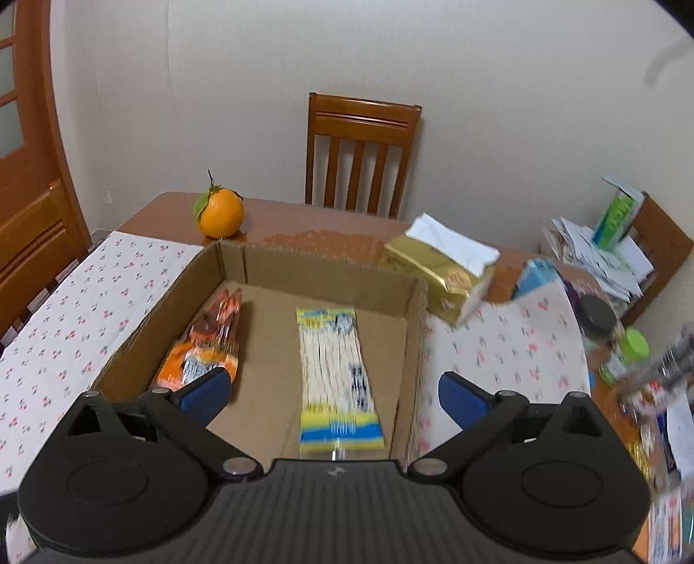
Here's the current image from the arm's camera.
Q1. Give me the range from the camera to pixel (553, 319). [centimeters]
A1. 34.9

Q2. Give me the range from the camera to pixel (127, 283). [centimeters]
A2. 40.5

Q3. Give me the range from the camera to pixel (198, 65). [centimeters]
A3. 95.0

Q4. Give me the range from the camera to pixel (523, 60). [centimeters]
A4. 71.9

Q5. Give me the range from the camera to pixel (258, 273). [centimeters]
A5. 38.9

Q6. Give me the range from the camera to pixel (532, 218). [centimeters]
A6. 110.1

